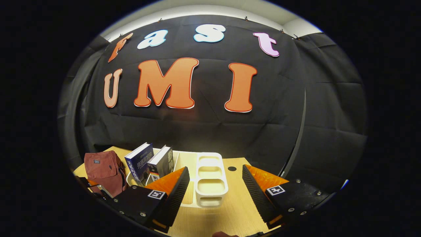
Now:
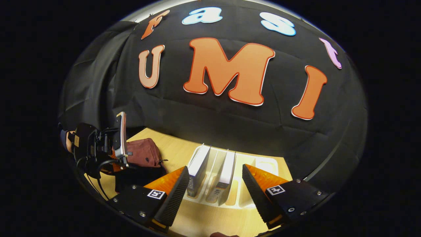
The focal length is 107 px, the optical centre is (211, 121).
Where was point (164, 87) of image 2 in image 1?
[121, 105]
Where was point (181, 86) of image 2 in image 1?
[132, 102]
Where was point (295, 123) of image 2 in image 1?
[235, 118]
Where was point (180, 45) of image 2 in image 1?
[133, 68]
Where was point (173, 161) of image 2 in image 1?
hidden
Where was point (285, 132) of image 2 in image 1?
[230, 128]
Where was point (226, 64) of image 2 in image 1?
[162, 79]
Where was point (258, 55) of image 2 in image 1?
[185, 67]
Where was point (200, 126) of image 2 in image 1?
[151, 137]
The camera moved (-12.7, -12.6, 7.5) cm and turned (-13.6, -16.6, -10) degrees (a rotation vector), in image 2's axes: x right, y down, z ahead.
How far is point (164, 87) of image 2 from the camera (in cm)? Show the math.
Same point in image 1: (121, 105)
Lens distortion: too large to triangulate
Estimated depth ≈ 51.4 cm
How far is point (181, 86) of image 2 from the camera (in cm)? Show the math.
Same point in image 1: (132, 102)
Lens distortion: too large to triangulate
Estimated depth ≈ 48.3 cm
